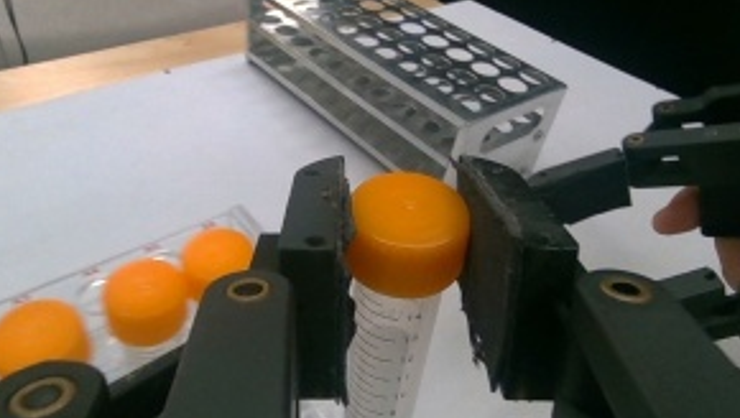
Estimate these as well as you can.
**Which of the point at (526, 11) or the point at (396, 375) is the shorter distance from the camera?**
The point at (396, 375), I think.

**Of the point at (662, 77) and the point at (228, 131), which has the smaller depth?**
Closer: the point at (228, 131)

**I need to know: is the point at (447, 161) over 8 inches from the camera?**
yep

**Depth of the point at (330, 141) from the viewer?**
Approximately 16.2 inches.

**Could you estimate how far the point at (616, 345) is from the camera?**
Estimated at 2.5 inches.

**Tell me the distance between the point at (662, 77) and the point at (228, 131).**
Roughly 39.1 inches.

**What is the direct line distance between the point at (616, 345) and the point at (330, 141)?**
Somewhere around 14.1 inches.

